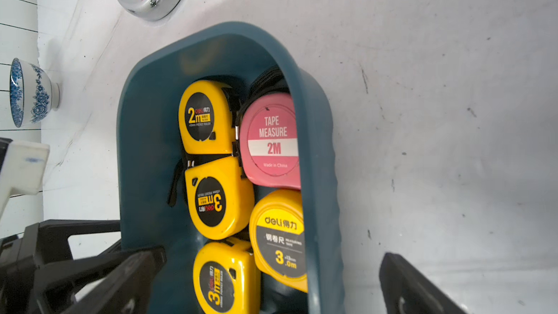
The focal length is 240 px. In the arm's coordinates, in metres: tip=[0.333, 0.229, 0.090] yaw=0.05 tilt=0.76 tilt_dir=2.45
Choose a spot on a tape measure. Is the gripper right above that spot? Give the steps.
Tape measure: at (227, 278)
Going straight down, the gripper lands at: (310, 234)
Gap right in the image ~ -0.065 m
Gap up in the image ~ -0.044 m
Image right, in the arm's axes = (cos(yaw), sin(yaw)) = (cos(0.05), sin(0.05)) = (0.999, 0.050)
Image up, in the arm's axes = (-sin(yaw), cos(yaw)) = (-0.050, 0.999)
Move = gap right * image right + gap up * image up = -0.065 * (0.999, 0.050) + (-0.044) * (-0.050, 0.999) = (-0.063, -0.047) m
Target = tip + move = (0.333, 0.229) + (-0.063, -0.047) = (0.270, 0.182) m
Length of the move = sqrt((-0.063)**2 + (-0.047)**2) = 0.079 m
Lined up (within 0.02 m)? 0.079 >= 0.02, so no
